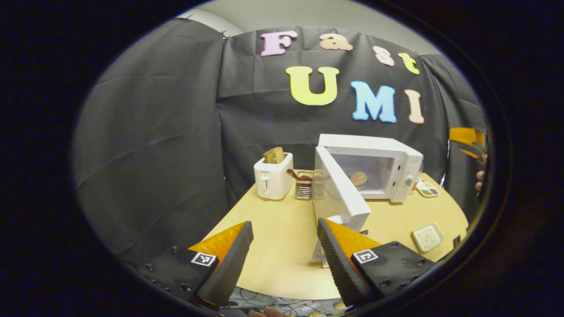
Prompt: Can you tell how far the table at [282, 246] is from the camera?
Options: 181 mm | 364 mm
Response: 364 mm

Prompt: How far does the toaster at [272, 180] lie from the point of view of this shot?
Options: 580 mm | 1482 mm | 363 mm | 927 mm
Response: 580 mm

Prompt: What's the distance from my viewpoint to the microwave oven at [374, 165]?
Options: 1097 mm | 624 mm | 355 mm
Response: 624 mm

